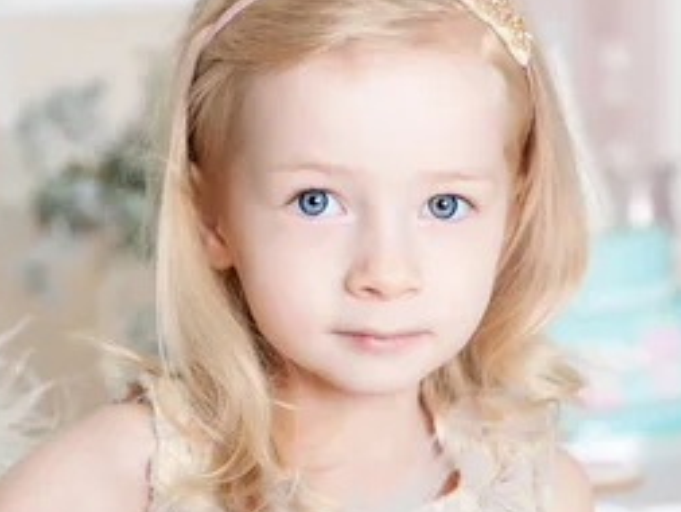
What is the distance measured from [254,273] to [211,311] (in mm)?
76

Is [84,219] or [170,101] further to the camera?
[84,219]

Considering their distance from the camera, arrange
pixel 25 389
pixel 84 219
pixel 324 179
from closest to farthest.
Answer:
pixel 324 179, pixel 25 389, pixel 84 219

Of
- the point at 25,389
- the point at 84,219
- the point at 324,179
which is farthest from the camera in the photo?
the point at 84,219

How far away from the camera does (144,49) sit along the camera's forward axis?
299cm

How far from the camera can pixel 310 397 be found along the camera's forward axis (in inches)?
60.6

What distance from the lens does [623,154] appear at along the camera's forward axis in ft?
13.0

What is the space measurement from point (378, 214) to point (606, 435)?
36.6 inches

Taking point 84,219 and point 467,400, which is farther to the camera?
point 84,219

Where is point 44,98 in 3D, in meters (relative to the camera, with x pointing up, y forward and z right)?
(0.22, 3.09, -0.41)

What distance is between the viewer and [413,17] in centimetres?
141

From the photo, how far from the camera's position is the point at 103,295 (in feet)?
10.2

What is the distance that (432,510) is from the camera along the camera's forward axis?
1.20 meters

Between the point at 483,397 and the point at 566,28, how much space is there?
7.77 ft

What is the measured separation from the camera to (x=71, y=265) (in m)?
3.15

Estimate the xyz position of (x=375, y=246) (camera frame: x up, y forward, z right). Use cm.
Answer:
(1, 139, 2)

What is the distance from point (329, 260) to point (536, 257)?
224 mm

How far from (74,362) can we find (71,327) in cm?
8

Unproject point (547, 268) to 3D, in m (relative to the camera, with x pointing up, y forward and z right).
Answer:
(-0.01, 1.58, 0.15)

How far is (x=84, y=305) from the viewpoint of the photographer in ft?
10.4

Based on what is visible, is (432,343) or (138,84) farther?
(138,84)

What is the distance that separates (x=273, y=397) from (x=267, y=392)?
2 cm

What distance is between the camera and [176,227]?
1.49 m
